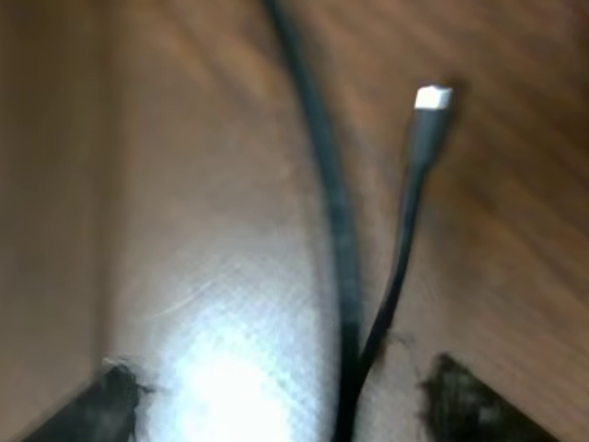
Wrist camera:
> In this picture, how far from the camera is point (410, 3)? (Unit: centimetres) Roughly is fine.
approximately 18 cm
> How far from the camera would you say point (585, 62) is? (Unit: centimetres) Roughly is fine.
approximately 17 cm
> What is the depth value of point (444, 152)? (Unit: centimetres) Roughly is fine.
approximately 18 cm
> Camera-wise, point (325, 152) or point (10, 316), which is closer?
point (325, 152)
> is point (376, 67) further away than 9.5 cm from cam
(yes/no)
yes
